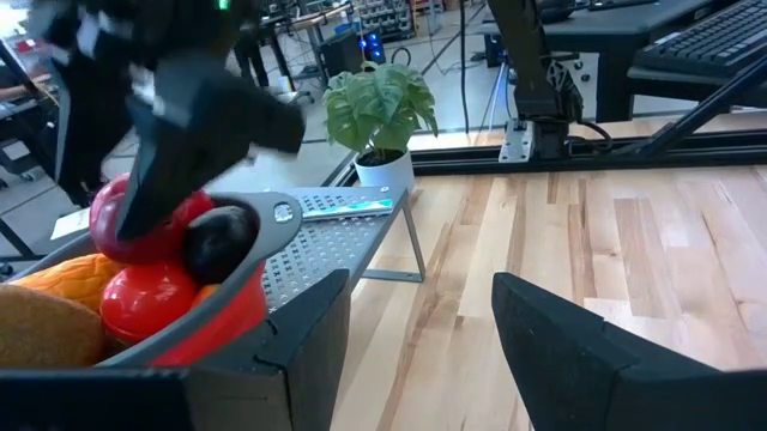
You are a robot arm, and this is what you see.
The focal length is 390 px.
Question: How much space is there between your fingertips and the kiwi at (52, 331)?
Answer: 8.1in.

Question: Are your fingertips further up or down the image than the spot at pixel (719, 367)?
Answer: Up.

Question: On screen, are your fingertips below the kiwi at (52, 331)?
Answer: No.

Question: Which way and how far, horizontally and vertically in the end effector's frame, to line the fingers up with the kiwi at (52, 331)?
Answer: 7.2in to the left / 2.6in down.

